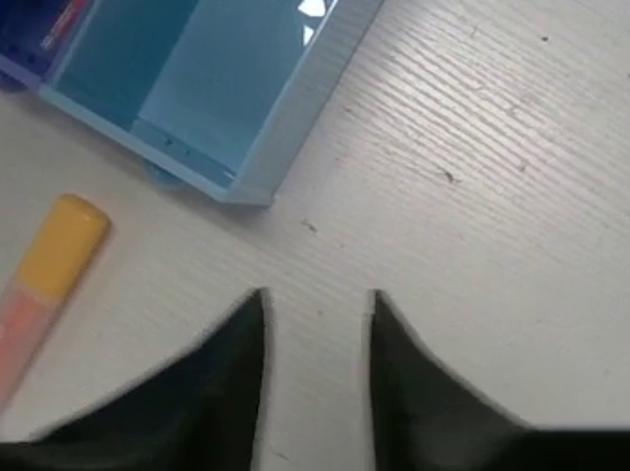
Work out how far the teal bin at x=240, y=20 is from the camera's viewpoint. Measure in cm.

30.0 cm

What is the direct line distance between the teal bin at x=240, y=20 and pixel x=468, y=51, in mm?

97 mm

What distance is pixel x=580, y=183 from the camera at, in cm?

28.5 cm

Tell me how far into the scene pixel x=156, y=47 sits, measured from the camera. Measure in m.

0.290 m

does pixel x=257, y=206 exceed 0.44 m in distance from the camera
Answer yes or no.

No

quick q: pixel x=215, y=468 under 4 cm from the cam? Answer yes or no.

No

